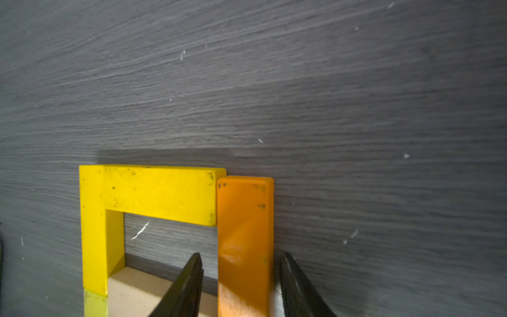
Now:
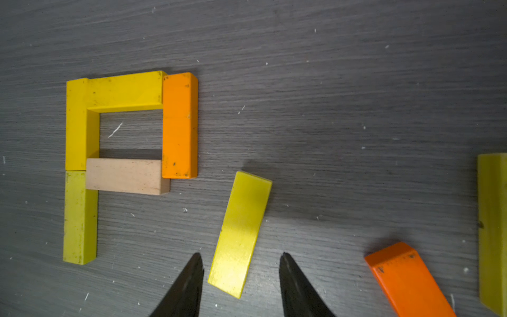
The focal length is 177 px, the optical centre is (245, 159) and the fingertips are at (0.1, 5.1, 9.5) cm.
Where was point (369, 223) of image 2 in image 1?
out of view
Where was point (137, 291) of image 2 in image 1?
out of view
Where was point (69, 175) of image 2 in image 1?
[88, 295]
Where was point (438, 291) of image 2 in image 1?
out of view
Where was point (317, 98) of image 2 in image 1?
out of view
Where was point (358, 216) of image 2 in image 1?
out of view
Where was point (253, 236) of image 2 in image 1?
out of view
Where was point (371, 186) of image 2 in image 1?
out of view
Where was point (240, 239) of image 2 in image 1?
out of view
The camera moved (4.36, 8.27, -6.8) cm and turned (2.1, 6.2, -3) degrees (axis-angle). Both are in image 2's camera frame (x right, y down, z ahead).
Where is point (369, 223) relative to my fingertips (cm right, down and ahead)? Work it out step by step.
Match in image 1: out of view, so can't triangulate
Estimated depth ~ 13.0 cm
Right of the camera ~ 9.1 cm
Down from the camera ~ 4.3 cm
From the fingertips = (right, down, depth) - fingertips = (9.1, 4.3, 13.0) - (0.1, 5.1, 9.5) = (9.0, -0.8, 3.5) cm
Between the fingers? no
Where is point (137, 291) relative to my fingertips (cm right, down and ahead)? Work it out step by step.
Match in image 1: out of view, so can't triangulate
Estimated depth ~ 17.9 cm
Right of the camera ~ -10.8 cm
Down from the camera ~ 12.4 cm
From the fingertips = (right, down, depth) - fingertips = (-10.8, 12.4, 17.9) - (0.1, 5.1, 9.5) = (-10.9, 7.3, 8.4) cm
Between the fingers? no
